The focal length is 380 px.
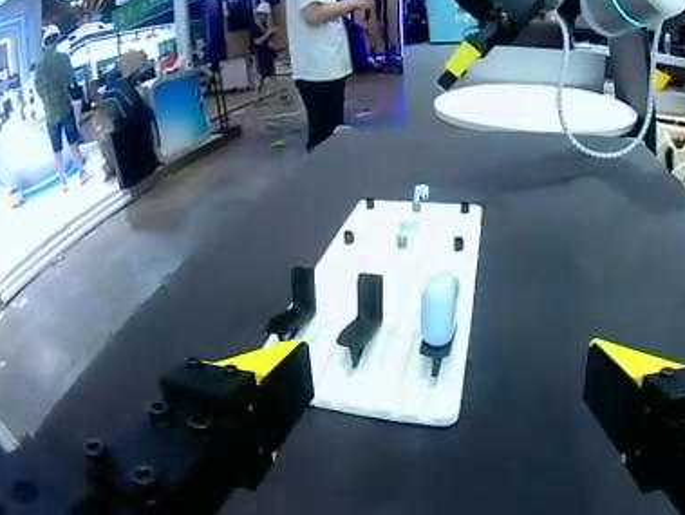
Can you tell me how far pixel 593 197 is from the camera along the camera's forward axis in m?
0.429

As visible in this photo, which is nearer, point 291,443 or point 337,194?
point 291,443

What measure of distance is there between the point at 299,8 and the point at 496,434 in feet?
5.759

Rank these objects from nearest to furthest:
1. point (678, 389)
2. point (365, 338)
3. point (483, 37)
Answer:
point (678, 389) → point (365, 338) → point (483, 37)

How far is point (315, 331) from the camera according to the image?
30.7 cm

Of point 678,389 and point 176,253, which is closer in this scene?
point 678,389

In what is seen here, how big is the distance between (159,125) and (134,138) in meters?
0.292

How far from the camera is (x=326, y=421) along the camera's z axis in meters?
0.237

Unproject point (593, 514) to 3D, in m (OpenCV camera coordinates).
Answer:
(0.118, 0.148, 0.138)

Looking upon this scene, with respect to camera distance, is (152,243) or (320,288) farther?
(152,243)

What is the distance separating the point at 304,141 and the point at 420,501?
3210 mm

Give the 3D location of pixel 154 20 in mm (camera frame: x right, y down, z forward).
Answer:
(-2593, -2709, 3689)

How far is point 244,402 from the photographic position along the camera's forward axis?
3.15 inches

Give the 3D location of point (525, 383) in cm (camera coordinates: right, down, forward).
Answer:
(11.8, 9.0, 22.8)

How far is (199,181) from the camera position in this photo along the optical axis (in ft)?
9.083

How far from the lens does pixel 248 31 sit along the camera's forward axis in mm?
5653

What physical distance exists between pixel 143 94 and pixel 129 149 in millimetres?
435

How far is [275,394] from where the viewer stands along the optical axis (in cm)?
9.5

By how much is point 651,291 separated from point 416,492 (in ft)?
0.893

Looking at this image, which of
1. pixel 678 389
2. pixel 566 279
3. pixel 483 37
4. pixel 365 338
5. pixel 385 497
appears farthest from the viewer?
pixel 483 37

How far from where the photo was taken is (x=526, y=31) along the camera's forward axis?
1145 millimetres

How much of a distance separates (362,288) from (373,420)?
0.104 metres

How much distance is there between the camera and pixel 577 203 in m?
0.423
